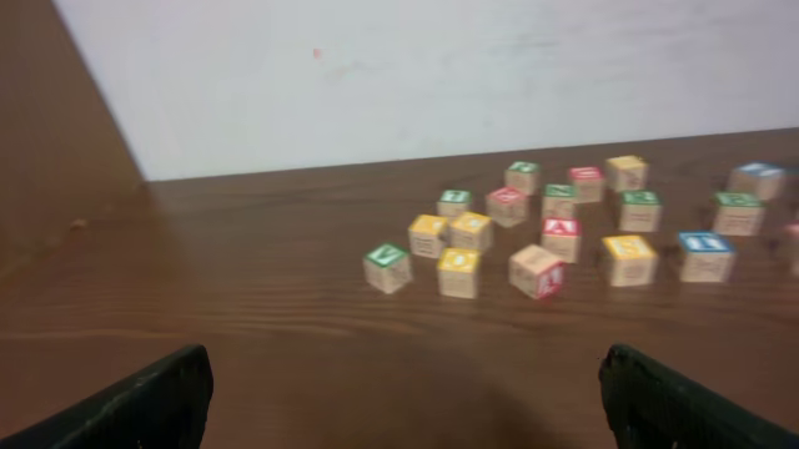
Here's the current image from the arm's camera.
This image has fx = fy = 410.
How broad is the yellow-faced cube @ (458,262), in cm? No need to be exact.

about 3 cm

